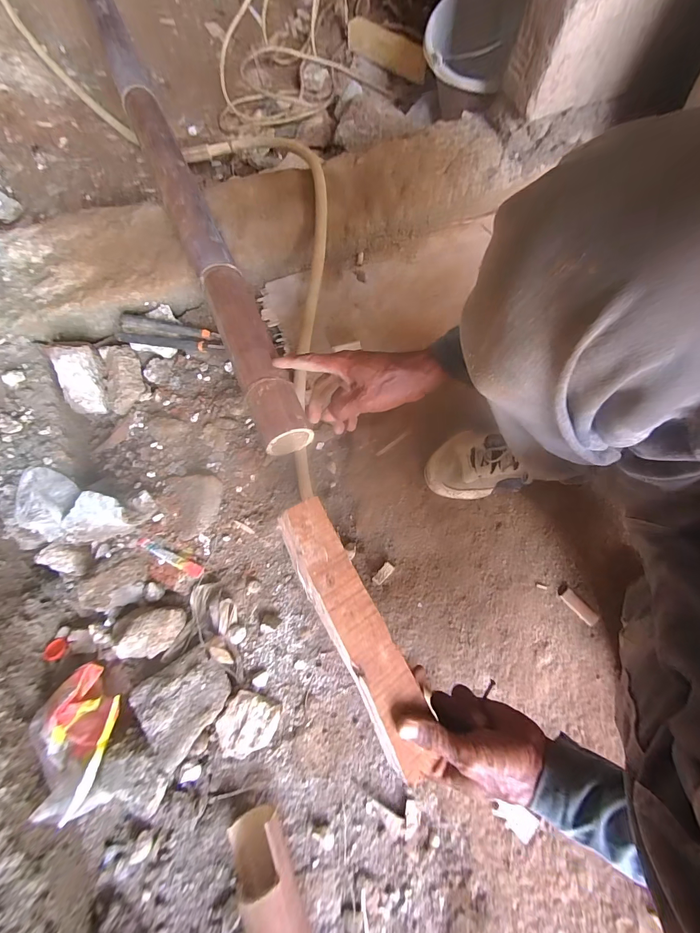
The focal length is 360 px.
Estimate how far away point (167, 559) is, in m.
0.494
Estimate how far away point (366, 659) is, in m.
0.325
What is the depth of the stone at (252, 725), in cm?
45.7
